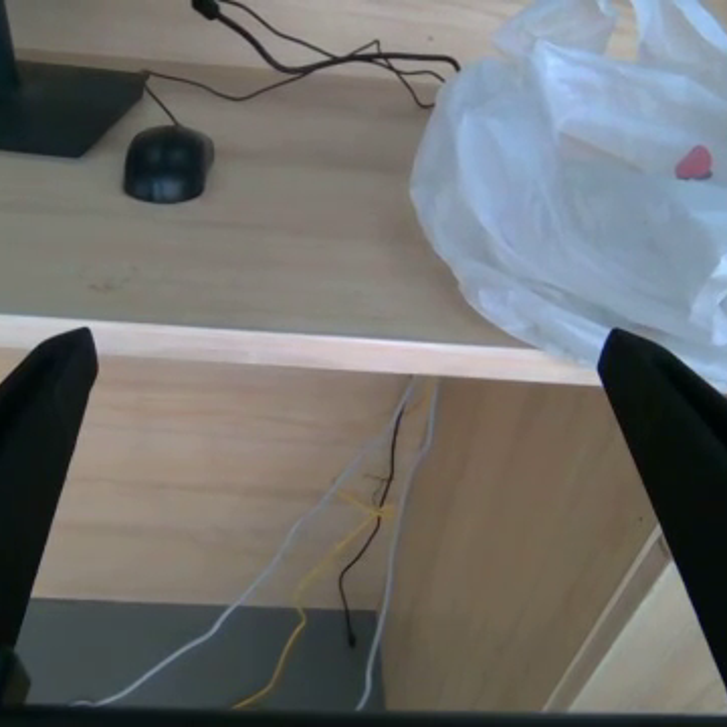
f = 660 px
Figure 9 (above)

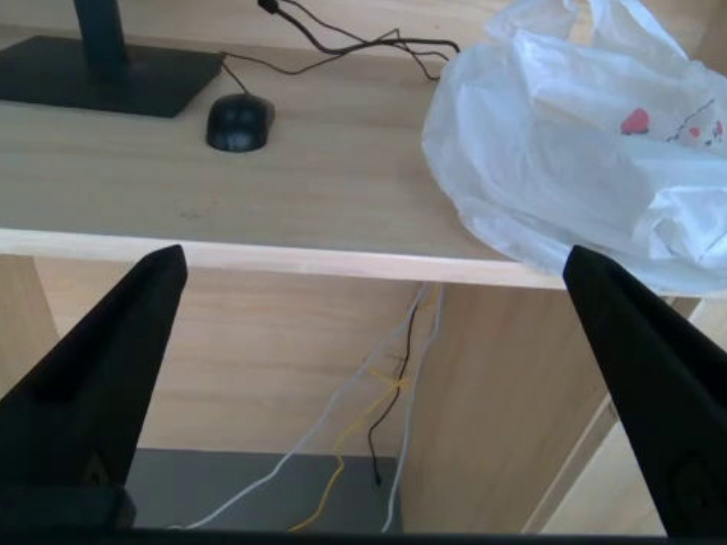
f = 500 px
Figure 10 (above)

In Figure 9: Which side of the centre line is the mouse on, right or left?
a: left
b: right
a
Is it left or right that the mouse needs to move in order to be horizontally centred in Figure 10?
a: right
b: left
a
